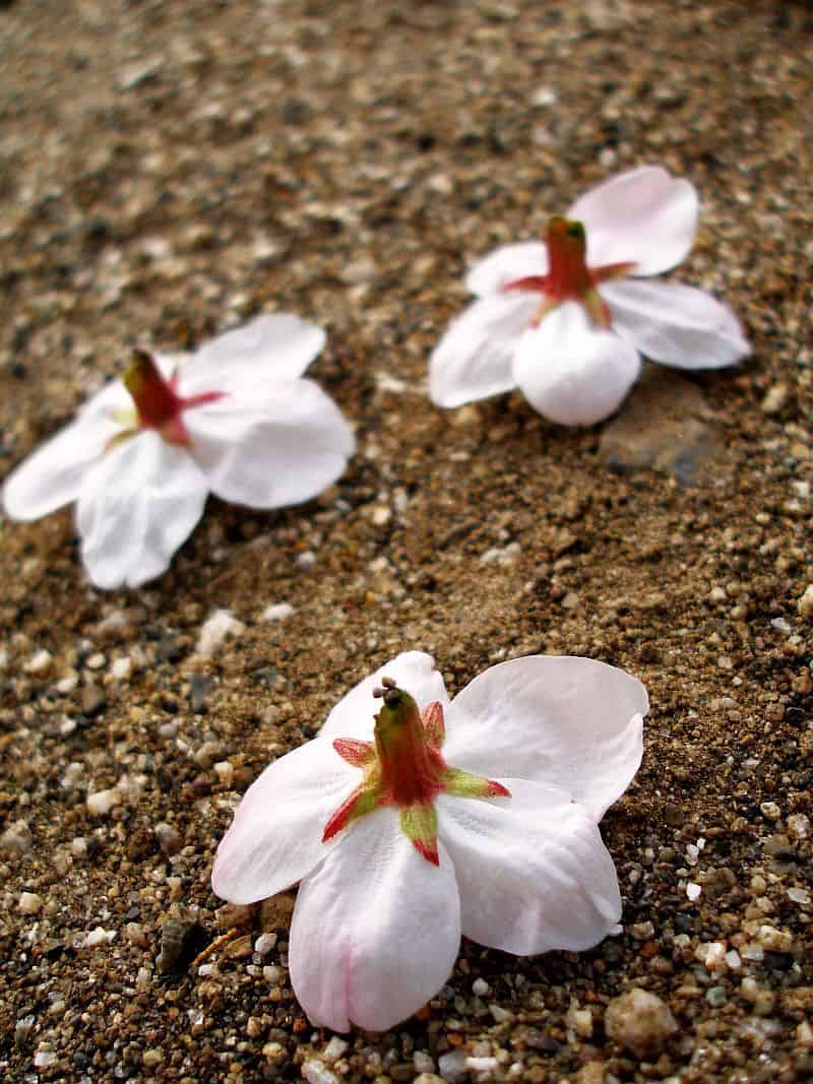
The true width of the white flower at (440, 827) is three centimetres.
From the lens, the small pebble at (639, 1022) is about twelve centimetres away.
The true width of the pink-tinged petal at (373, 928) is one centimetre.
